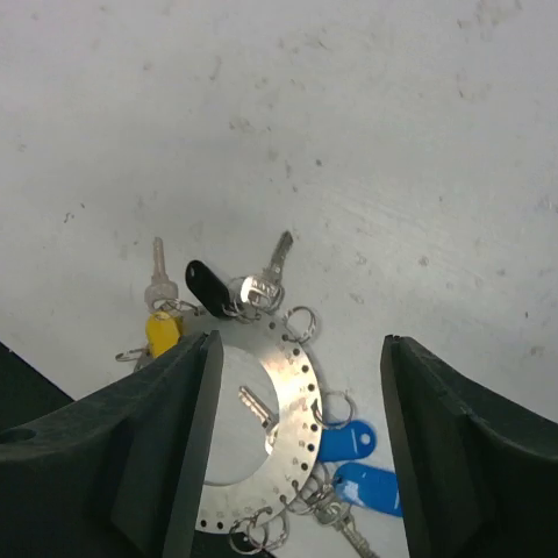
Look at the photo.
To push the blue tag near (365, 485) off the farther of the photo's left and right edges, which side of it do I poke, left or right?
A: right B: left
A
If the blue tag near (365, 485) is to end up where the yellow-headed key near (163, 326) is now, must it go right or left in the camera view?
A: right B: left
B
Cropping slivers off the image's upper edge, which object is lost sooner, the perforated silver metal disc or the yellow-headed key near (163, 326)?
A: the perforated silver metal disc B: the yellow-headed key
B
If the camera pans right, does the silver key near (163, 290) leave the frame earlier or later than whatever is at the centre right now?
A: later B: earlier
B
